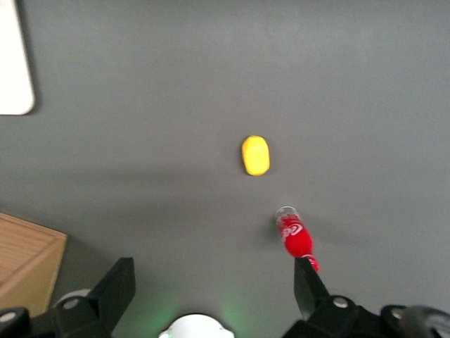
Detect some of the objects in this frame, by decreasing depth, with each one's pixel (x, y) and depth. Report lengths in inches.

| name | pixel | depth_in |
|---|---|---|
| wooden box | [31, 255] | 20.7 |
| yellow oval object | [255, 151] | 20.4 |
| white rectangular board | [17, 96] | 20.2 |
| red soda bottle | [297, 241] | 18.7 |

